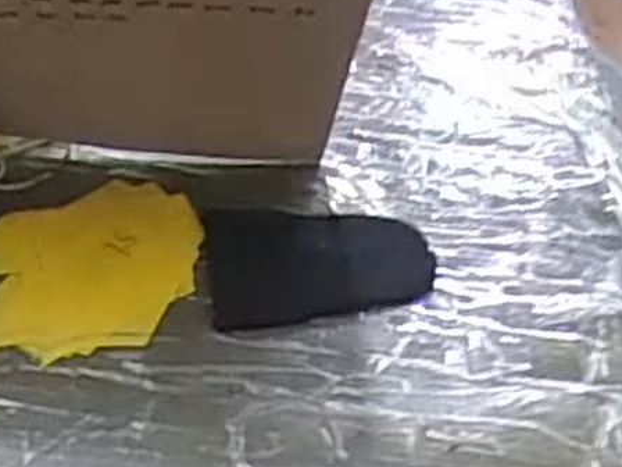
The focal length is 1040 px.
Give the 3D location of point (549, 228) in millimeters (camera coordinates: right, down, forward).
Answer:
(138, -3, 616)

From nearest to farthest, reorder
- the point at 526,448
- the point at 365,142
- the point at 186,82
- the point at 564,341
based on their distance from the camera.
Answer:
the point at 526,448, the point at 564,341, the point at 186,82, the point at 365,142

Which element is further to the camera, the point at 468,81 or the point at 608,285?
the point at 468,81

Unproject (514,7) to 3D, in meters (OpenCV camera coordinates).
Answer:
(0.165, -0.183, 0.851)

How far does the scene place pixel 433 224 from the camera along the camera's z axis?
61.7cm

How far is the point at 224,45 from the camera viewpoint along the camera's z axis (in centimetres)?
55.7

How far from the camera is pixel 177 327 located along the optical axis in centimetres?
52.5

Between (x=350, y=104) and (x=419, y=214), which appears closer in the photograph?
(x=419, y=214)

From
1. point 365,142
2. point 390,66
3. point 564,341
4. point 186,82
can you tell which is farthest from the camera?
point 390,66

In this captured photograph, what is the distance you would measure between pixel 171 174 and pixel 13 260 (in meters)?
0.120

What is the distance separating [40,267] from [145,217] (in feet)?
0.226

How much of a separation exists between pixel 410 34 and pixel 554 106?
0.468 feet

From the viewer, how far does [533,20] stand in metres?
0.835

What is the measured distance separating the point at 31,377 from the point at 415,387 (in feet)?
0.605

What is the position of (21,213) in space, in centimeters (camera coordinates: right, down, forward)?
(-16.6, -1.1, 58.8)

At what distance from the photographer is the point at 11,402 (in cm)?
47.6

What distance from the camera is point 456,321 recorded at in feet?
1.793

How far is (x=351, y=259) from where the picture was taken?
57.7cm

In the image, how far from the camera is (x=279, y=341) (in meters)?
0.525

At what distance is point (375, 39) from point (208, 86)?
0.231m

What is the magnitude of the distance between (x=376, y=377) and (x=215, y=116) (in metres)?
0.217

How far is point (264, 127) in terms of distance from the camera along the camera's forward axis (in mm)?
664

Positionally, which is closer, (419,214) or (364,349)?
(364,349)
